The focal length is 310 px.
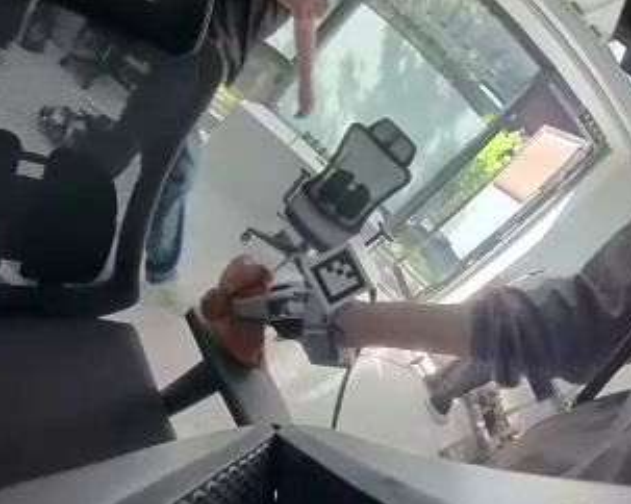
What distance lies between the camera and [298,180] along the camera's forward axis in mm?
1888

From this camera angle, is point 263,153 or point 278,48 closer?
point 263,153

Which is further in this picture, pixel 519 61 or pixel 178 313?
pixel 519 61

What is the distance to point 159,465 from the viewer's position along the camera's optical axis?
6.8 cm

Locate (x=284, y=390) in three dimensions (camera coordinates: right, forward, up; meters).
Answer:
(-0.138, 1.383, -0.652)

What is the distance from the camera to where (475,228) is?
10.511 ft

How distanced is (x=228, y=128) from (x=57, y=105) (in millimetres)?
1924

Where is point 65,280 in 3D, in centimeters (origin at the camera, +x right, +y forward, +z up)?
(-45.3, 46.5, -4.6)

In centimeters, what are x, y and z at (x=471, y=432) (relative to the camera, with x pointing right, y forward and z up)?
(138.2, 235.1, -151.5)

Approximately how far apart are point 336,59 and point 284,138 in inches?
40.87

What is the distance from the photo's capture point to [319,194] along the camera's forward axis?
2.029 meters

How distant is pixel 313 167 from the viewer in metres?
2.106

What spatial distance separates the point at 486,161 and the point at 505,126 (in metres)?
0.482

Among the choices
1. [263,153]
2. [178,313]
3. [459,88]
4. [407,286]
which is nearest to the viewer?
[178,313]

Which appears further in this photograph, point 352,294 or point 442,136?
point 442,136

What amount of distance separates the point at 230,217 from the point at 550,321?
1948 millimetres

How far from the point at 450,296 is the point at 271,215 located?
208.6 cm

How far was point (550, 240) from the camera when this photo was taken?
8.117 ft

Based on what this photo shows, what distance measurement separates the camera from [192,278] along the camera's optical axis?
142.4 cm

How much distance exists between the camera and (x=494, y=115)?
253.0 cm

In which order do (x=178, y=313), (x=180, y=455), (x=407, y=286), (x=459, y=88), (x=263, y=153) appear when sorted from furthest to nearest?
1. (x=407, y=286)
2. (x=459, y=88)
3. (x=263, y=153)
4. (x=178, y=313)
5. (x=180, y=455)

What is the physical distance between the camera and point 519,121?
254.5cm

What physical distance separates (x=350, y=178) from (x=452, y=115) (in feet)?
4.488
